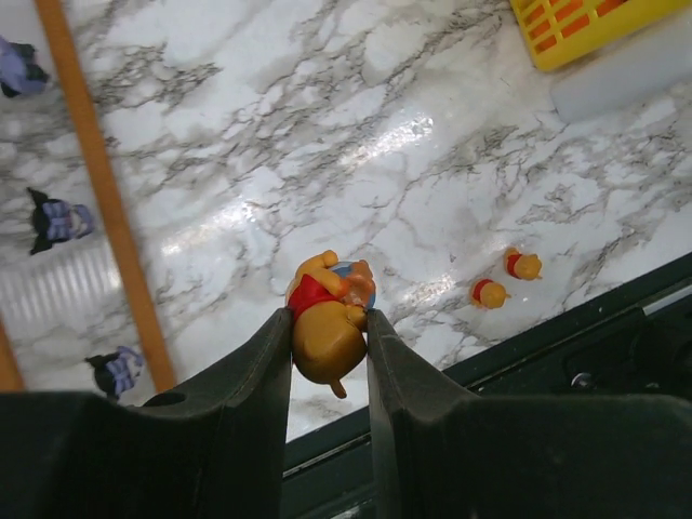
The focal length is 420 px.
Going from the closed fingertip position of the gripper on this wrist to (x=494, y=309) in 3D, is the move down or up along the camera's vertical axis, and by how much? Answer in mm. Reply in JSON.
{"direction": "down", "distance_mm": 30}

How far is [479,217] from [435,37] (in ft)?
0.624

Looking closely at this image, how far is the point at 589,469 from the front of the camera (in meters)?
0.030

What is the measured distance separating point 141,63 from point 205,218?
0.161m

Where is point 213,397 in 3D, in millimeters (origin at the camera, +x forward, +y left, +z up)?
(74, 24, -23)

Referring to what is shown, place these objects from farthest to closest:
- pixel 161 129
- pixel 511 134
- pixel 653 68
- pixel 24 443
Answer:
pixel 511 134 → pixel 161 129 → pixel 653 68 → pixel 24 443

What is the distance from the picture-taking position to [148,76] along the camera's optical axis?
40.7cm

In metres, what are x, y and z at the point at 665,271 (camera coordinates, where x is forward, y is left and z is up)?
(0.475, -0.360, -0.008)

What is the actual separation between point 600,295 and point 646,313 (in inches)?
2.30

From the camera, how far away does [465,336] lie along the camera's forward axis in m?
0.461

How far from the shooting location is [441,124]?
0.437 meters

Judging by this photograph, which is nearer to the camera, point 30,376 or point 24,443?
point 24,443

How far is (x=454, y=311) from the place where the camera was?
1.499 feet

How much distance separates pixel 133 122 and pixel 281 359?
0.391 metres

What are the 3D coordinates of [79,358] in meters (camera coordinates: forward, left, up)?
(0.424, 0.272, -0.095)

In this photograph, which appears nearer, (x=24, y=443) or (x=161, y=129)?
(x=24, y=443)

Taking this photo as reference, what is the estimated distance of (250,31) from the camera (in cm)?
41.2

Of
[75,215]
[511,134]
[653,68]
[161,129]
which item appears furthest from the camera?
[511,134]

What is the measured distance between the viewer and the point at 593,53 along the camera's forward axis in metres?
0.416

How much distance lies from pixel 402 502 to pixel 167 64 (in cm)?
45.5

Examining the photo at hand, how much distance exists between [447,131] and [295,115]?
156mm

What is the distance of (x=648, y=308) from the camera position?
47.7 centimetres

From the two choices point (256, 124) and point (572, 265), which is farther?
point (572, 265)

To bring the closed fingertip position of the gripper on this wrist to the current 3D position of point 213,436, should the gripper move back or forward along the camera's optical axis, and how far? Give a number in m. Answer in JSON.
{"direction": "back", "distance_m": 0.092}

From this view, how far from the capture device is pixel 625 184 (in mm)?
461

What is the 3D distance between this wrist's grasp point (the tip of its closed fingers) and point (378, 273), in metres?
0.299

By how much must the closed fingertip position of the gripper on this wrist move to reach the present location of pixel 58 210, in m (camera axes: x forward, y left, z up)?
(0.194, 0.231, 0.063)
